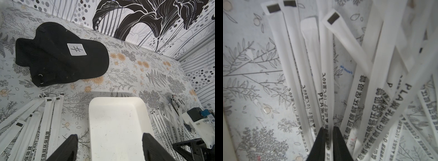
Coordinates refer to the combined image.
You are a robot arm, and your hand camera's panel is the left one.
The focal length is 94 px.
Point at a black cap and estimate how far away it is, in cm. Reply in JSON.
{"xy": [59, 58], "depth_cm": 21.9}
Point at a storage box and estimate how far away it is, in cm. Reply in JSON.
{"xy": [116, 123], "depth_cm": 27.5}
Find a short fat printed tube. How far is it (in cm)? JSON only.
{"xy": [177, 104], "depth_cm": 40.3}
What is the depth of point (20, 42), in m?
0.197
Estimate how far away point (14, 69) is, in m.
0.231
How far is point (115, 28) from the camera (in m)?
0.471
